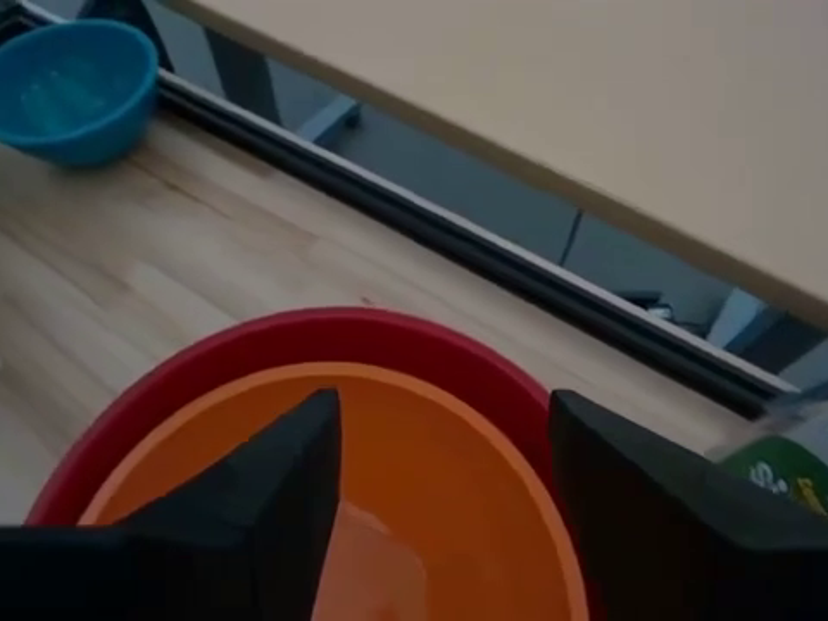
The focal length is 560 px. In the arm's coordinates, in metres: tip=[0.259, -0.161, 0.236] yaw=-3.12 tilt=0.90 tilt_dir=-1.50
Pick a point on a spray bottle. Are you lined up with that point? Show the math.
Spray bottle: at (825, 470)
Spot straight below the gripper: (435, 559)
Error right in the picture: about 0.158 m
Error up in the picture: about 0.023 m
Picture right, in the arm's axes = (cos(yaw), sin(yaw)) = (cos(-3.12), sin(-3.12)) = (-1.000, -0.022)
Picture up, in the arm's axes = (-sin(yaw), cos(yaw)) = (0.022, -1.000)
Move = error right * picture right + error up * picture up = 0.158 * (-1.000, -0.022) + 0.023 * (0.022, -1.000) = (-0.157, -0.026) m
Goal = tip + move = (0.259, -0.161) + (-0.157, -0.026) = (0.102, -0.187) m
Distance to move = sqrt((-0.157)^2 + (-0.026)^2) = 0.159 m
Lined up (within 0.02 m)? 0.159 >= 0.02, so no
